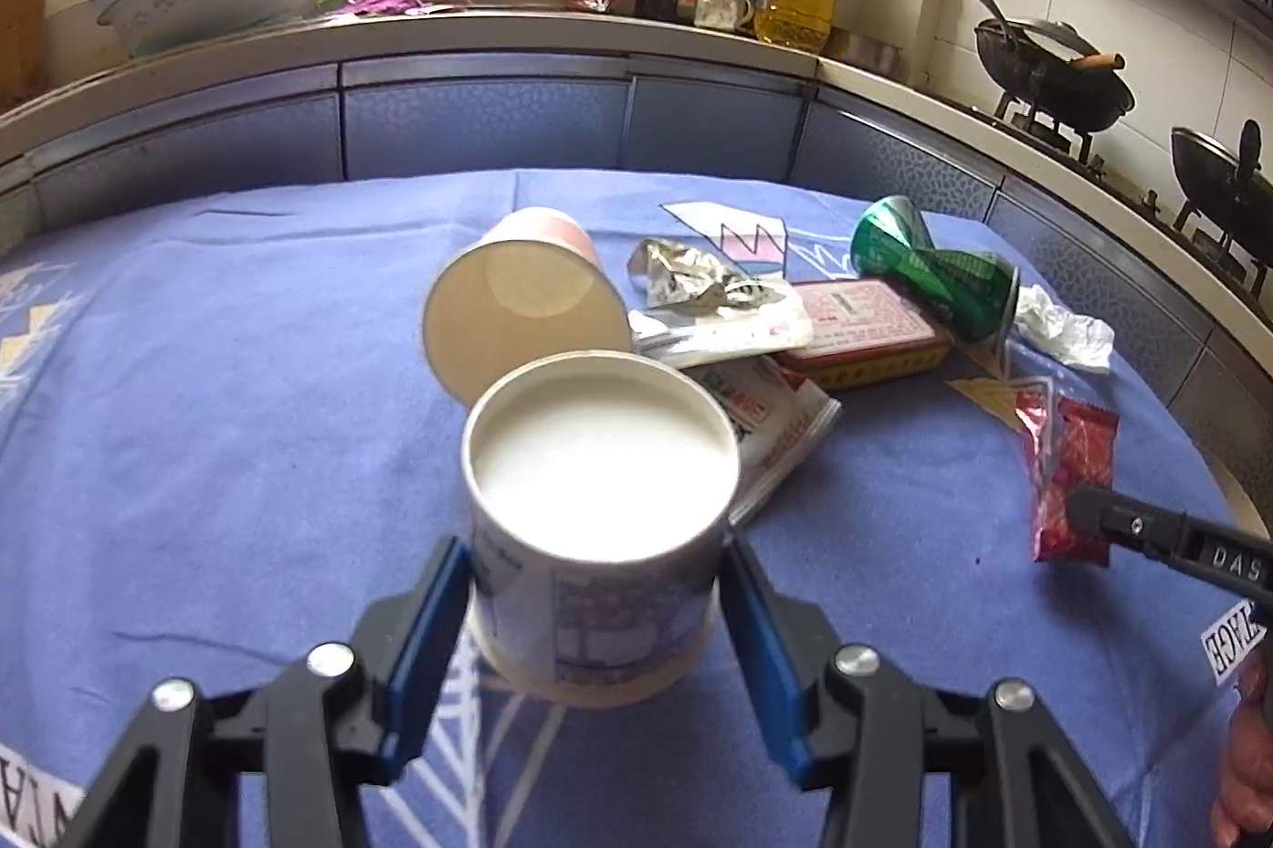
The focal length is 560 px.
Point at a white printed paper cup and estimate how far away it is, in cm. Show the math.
Position in the image: (598, 473)
Edges: (471, 536), (727, 521)
Size in the image = sqrt((727 - 471)^2 + (536 - 521)^2) = 256 px
True size: about 4.6 cm
Distance = focal length * true size / size in the image = 560 * 4.6 / 256 = 10.1 cm
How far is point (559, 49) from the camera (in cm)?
58.7
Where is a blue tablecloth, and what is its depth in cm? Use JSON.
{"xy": [173, 409], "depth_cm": 19.7}
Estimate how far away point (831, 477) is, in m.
0.21
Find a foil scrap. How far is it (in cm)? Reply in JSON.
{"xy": [693, 273], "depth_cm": 24.5}
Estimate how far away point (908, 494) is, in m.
0.21
